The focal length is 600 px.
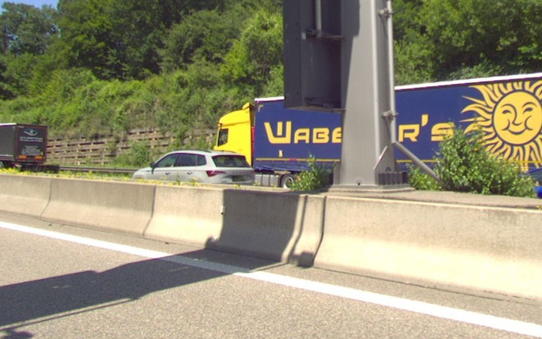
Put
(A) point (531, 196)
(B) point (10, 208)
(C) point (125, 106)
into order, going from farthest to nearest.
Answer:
(C) point (125, 106), (B) point (10, 208), (A) point (531, 196)

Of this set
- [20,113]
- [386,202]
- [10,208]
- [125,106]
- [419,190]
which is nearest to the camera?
[386,202]

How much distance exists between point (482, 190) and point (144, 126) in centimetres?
4534

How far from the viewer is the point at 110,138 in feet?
179

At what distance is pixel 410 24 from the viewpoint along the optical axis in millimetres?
53227

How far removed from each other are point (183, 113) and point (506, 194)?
135 feet

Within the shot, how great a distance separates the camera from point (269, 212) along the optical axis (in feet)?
26.2

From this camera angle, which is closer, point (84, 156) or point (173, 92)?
point (173, 92)

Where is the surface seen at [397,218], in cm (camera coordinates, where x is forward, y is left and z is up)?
(653, -138, -51)

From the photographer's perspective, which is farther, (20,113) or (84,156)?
(20,113)

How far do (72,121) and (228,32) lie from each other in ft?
76.0

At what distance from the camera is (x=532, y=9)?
2899 cm

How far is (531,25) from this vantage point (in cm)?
2856

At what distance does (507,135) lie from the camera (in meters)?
18.4

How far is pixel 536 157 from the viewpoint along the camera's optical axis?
17.7 meters

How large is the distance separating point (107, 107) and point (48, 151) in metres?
9.12

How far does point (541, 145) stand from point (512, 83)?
209 centimetres

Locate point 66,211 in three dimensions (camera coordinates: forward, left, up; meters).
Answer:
(11.53, 3.83, -0.75)

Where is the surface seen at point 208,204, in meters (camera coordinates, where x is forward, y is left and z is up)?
(8.77, 0.90, -0.48)

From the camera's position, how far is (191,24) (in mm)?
75220

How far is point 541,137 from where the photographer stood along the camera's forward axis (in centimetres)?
1763

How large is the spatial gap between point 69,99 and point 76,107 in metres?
3.27

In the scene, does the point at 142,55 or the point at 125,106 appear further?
the point at 142,55
